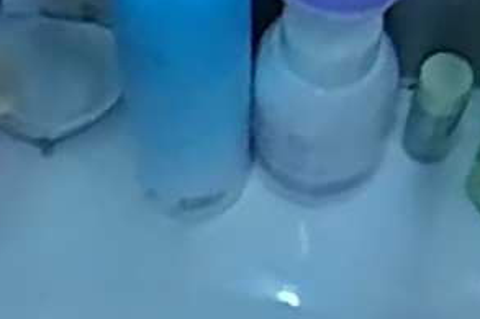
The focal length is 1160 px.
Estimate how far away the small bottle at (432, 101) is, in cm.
58.5
